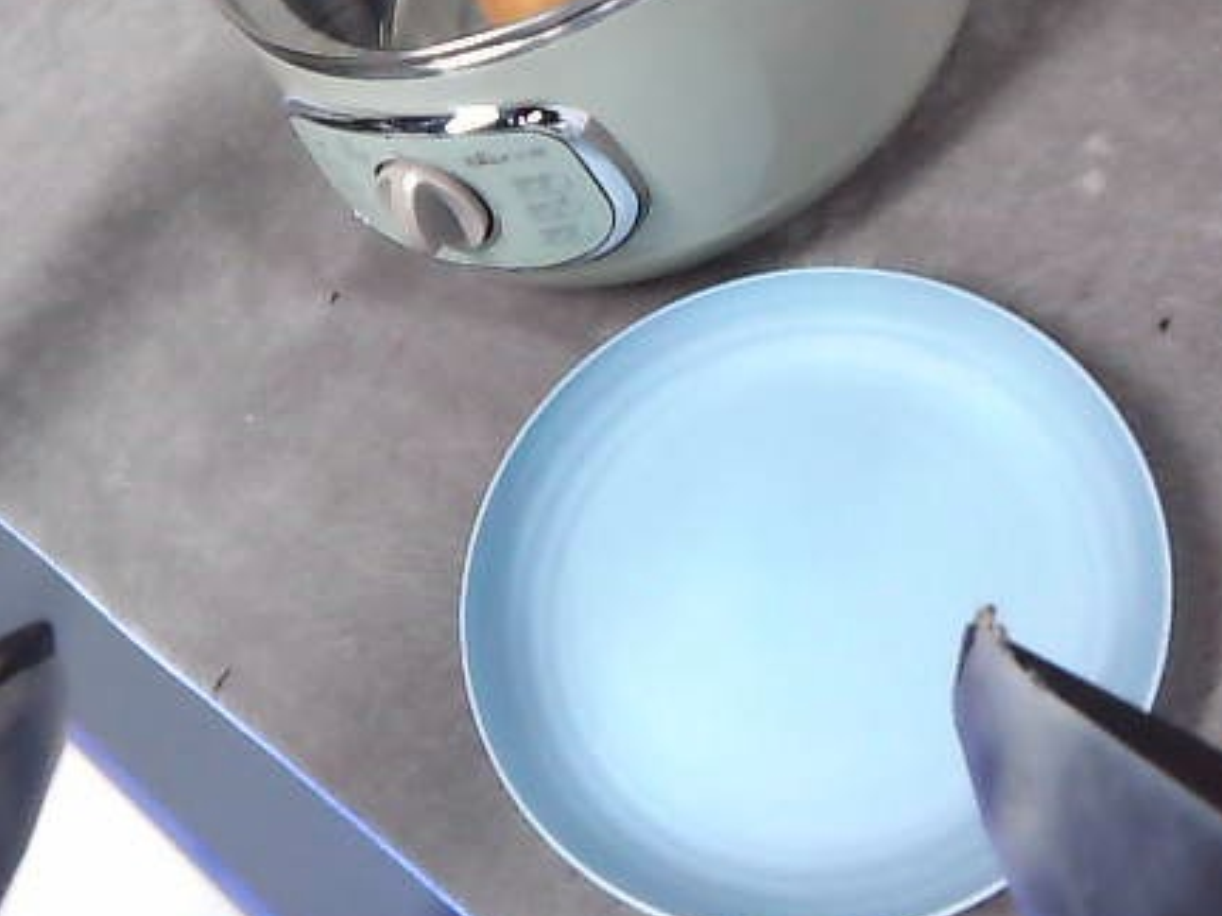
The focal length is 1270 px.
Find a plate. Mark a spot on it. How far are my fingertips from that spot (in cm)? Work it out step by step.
Where the fingertips would meet: pixel (514, 656), depth ≈ 13.4 cm
Plate: pixel (803, 582), depth ≈ 38.0 cm
Ahead = object depth − fingertip depth = 38.0 − 13.4 = 24.6 cm
Right of the fingertips ≈ 8.6 cm
Down from the fingertips ≈ 2.6 cm
Distance = √(ahead² + right² + down²) = √(24.6² + 8.6² + 2.6²) = 26.2 cm
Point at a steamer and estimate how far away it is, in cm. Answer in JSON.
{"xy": [718, 75], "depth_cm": 35.8}
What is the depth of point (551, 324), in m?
0.469
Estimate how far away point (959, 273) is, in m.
0.407
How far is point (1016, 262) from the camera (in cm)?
40.1
